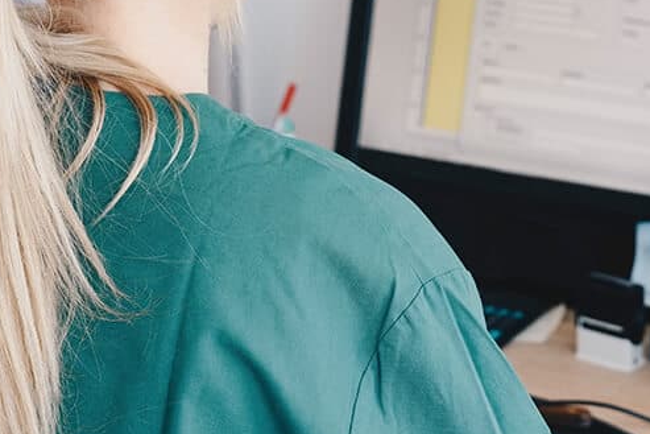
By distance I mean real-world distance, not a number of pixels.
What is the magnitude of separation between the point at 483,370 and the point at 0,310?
256 mm

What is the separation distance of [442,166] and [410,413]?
713 millimetres

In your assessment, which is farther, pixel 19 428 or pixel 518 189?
pixel 518 189

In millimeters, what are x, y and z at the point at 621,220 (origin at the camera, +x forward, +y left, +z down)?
(1417, -278, 4)

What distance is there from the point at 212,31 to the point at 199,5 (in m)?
0.79

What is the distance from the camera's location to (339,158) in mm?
854

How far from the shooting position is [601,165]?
1.42 m

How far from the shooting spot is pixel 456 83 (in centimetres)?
149

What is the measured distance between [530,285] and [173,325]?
75 cm

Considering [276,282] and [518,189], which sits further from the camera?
[518,189]

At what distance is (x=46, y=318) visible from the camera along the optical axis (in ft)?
2.63

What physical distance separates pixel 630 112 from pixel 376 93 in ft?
0.89

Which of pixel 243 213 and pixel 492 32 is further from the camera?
pixel 492 32

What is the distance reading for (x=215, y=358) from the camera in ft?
2.57

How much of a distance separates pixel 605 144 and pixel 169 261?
71 cm

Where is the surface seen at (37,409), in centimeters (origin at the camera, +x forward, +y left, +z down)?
(81, 15, 10)

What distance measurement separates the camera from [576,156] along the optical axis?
1429mm

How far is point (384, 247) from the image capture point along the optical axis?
2.60 feet

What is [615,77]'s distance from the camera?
4.59 ft

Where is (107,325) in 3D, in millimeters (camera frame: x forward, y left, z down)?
(808, 113, 56)

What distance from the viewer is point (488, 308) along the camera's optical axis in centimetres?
144
